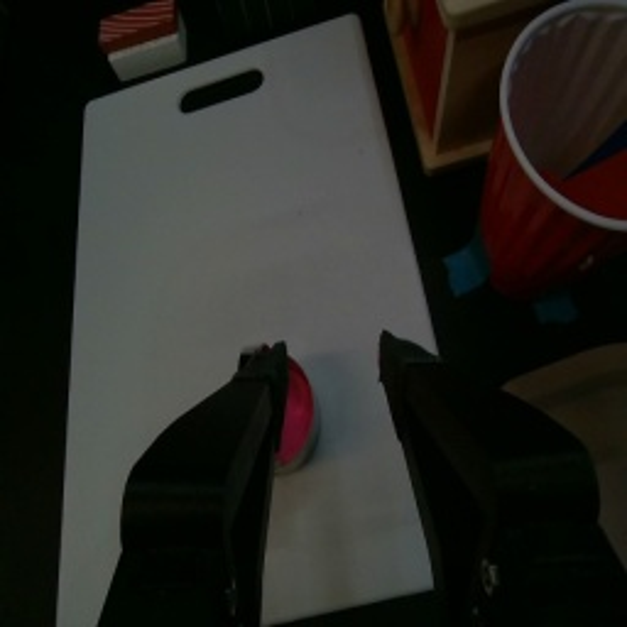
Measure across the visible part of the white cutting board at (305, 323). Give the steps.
Real size ≈ 27.2 cm
Edge pixels: (75, 319), (430, 326)
Apparent size = sqrt((430 - 75)^2 + (326 - 319)^2) = 355 px
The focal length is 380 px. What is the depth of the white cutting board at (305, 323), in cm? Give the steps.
Distance = focal length * real size / apparent size = 380 * 27.2 / 355 = 29.1 cm
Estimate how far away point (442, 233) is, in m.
0.28
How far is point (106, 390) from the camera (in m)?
0.28
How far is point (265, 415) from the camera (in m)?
0.11
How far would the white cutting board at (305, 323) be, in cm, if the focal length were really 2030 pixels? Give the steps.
Distance = focal length * real size / apparent size = 2030 * 27.2 / 355 = 155.5 cm
